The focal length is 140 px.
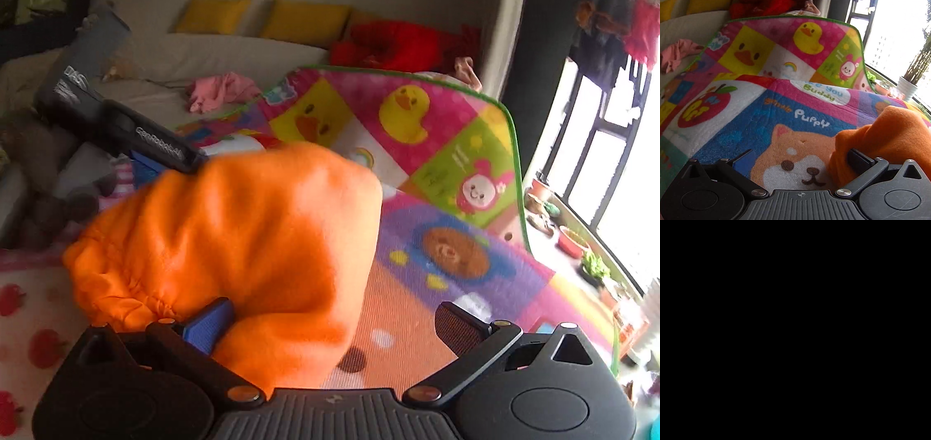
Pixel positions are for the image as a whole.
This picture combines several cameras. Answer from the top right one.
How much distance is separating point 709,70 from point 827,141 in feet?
1.75

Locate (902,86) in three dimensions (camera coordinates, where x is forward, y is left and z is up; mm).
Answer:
(1416, -1312, 308)

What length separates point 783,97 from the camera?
27.8cm

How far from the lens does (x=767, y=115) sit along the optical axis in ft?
0.77

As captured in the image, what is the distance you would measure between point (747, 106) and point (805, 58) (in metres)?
0.35

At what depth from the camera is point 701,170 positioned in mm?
71

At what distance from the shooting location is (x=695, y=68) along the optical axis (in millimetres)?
495

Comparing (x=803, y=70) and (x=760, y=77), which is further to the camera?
(x=803, y=70)

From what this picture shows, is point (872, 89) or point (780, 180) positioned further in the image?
point (872, 89)

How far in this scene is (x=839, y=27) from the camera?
47.0 cm

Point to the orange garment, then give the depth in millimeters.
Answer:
(897,139), 104 millimeters

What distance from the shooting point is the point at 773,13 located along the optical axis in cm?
72.2

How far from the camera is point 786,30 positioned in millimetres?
481

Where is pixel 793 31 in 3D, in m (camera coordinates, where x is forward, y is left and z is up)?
(0.477, 0.010, 0.289)

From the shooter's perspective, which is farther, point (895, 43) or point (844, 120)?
point (895, 43)

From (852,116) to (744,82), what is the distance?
23.8 cm

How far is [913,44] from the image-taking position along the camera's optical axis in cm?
149.4

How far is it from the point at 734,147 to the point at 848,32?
554mm
